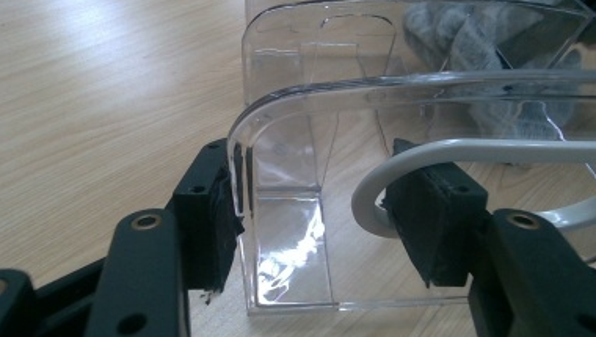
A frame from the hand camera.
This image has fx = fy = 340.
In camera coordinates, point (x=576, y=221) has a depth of 10.3 cm.
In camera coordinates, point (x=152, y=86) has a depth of 28.2 cm.
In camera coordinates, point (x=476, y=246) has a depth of 7.8 cm.
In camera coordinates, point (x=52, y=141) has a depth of 24.0 cm.
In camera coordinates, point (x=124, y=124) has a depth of 25.4 cm.
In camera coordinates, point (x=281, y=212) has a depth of 21.0 cm.
